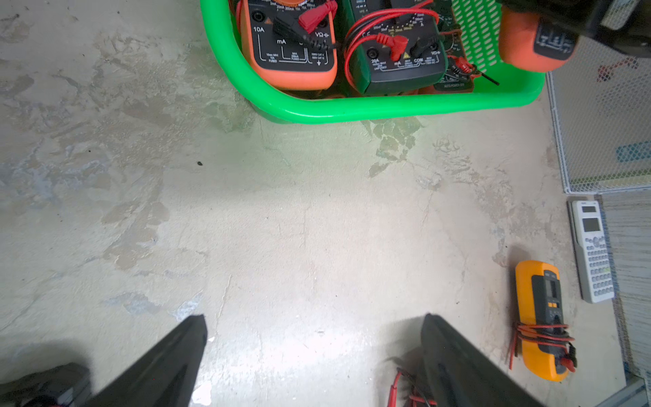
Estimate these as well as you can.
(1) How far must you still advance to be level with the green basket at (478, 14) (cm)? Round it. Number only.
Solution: 31
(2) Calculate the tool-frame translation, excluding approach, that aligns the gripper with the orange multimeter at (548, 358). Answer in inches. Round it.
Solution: right by 11, down by 8
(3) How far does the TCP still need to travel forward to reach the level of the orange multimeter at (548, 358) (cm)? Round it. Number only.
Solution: 11
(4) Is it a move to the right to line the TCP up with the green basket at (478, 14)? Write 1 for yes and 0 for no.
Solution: 1
